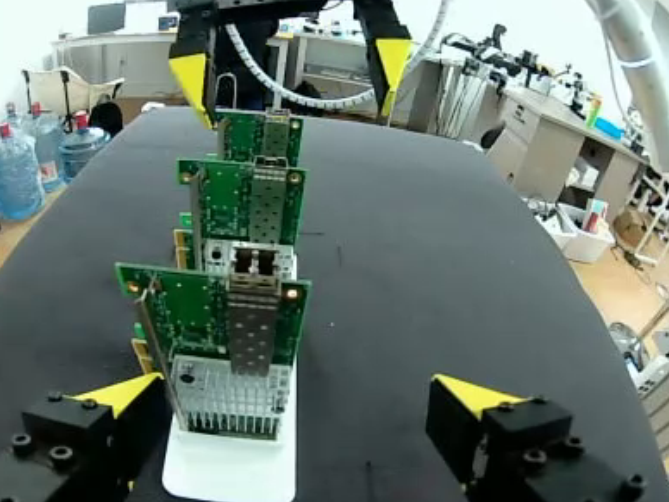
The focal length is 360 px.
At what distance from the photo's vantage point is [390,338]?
0.296 metres

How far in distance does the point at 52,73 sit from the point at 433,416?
2.182 m

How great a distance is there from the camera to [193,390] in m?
0.145

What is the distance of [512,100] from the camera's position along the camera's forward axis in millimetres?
1771

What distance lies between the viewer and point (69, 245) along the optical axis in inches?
11.74

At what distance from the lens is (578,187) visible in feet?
6.314

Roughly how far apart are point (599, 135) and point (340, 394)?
2.260 meters

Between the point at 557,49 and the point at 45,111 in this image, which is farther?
the point at 557,49

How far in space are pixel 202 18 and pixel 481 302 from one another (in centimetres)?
34.8

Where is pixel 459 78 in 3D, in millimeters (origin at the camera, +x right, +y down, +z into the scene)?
(913, -1208, 2263)

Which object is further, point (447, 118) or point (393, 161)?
point (447, 118)

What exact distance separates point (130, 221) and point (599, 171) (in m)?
2.560

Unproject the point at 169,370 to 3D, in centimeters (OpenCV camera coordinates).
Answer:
(-6.5, 4.8, 12.9)

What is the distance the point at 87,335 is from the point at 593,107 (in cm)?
254.5

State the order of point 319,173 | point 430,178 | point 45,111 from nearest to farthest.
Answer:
point 319,173
point 430,178
point 45,111

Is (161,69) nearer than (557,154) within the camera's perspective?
No

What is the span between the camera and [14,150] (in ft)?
3.692

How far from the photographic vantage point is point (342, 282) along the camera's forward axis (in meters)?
0.339

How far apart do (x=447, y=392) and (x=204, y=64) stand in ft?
0.608

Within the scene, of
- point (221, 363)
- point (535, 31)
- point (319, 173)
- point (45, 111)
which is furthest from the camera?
point (535, 31)

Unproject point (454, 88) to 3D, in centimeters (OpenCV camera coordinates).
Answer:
(88.9, -115.7, 233.9)

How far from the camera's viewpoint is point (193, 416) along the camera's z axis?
16.4cm

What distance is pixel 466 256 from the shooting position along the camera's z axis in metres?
0.409
